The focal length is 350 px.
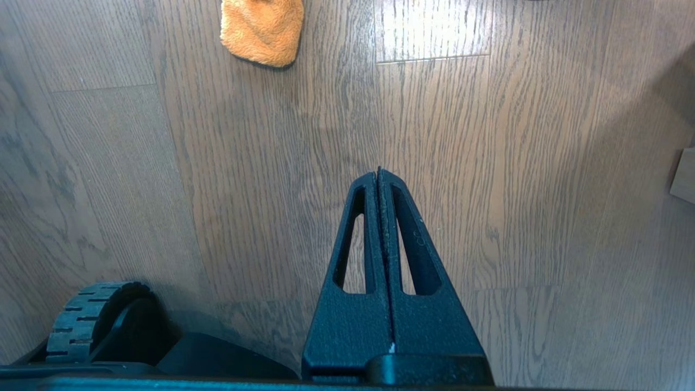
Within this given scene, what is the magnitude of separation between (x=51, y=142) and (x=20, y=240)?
0.164m

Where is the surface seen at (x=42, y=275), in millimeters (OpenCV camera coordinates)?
(-437, 111, 501)

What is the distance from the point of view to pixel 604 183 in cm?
43.8

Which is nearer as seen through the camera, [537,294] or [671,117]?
[671,117]

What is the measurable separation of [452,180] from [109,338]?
45.0 cm

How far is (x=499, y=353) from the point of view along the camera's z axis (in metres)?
0.546

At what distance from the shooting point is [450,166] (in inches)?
16.85

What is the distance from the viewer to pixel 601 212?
0.453m

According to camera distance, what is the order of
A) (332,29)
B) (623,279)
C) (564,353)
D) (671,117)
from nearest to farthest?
(332,29)
(671,117)
(623,279)
(564,353)

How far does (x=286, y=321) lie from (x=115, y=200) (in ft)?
0.943

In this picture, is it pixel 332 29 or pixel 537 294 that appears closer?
pixel 332 29

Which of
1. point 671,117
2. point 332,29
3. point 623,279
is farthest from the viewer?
point 623,279

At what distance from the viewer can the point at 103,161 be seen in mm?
435

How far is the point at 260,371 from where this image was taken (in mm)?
506

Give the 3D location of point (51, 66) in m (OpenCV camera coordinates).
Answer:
(-0.334, -0.152, 0.395)

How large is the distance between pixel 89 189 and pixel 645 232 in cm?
75.0

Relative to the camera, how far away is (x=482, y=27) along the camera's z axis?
14.62 inches

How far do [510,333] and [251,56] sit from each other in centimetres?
53.3

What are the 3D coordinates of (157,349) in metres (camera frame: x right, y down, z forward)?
(-0.267, 0.217, 0.495)

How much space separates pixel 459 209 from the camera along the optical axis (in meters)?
0.449

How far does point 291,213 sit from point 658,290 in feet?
1.814

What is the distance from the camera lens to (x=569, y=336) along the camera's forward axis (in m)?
0.535

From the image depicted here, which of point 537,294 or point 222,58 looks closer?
point 222,58
